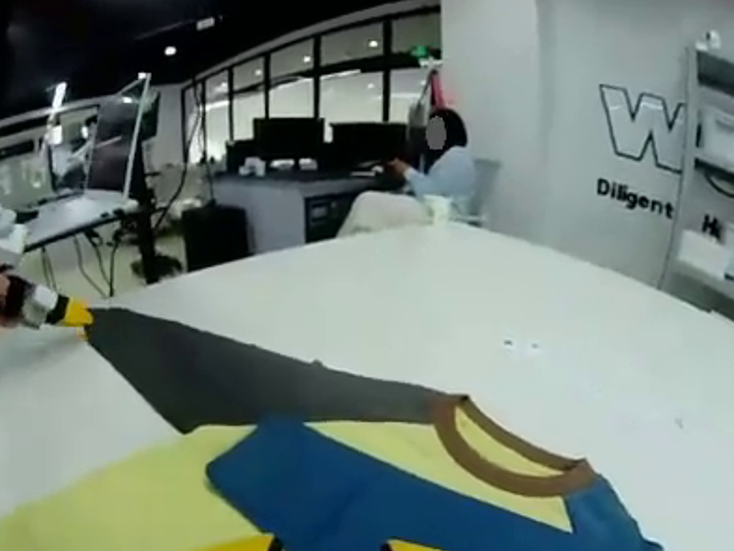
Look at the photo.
Check whether the distance from the camera to the point at x=383, y=200 exceeds 10 ft.
no
Please compare the point at x=480, y=165 and the point at x=344, y=34 and say which is nearer to the camera.
the point at x=480, y=165
How far from the camera would you say the point at x=254, y=226 is?
8.4 ft
I want to know how far the point at x=540, y=202 is from the camera.
8.0 ft
Note to self: check how much farther the point at x=210, y=322 is from the camera than the point at x=516, y=518.
0.8 ft
So how far is the point at x=254, y=226 from the point at x=383, y=200?
3.1 ft
